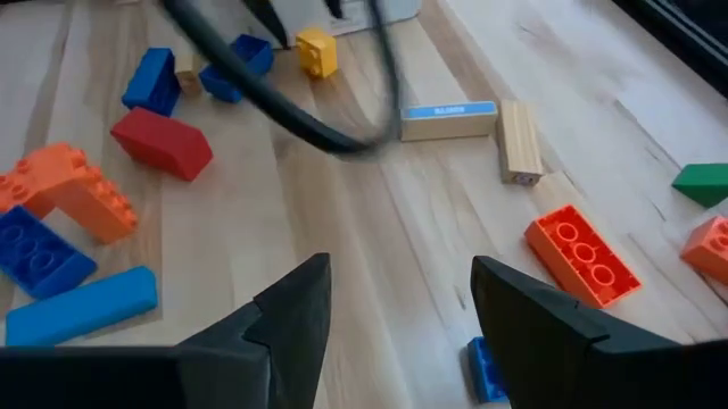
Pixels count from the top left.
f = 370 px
Please find the distance between the glossy studded blue brick at (152, 90) and the gripper's fingertips. Say it as you would aloud.
twenty-eight centimetres
